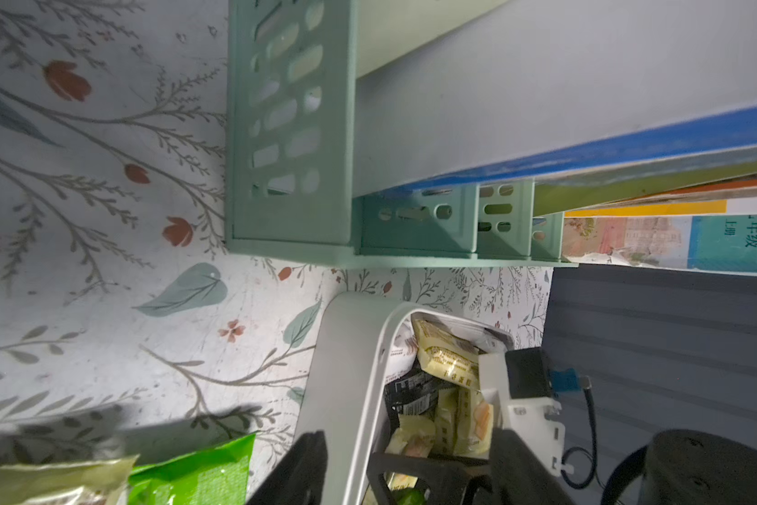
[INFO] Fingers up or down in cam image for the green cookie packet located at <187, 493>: down
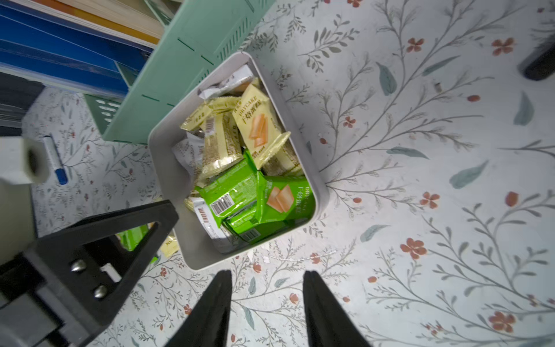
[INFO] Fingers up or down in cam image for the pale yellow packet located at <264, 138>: up
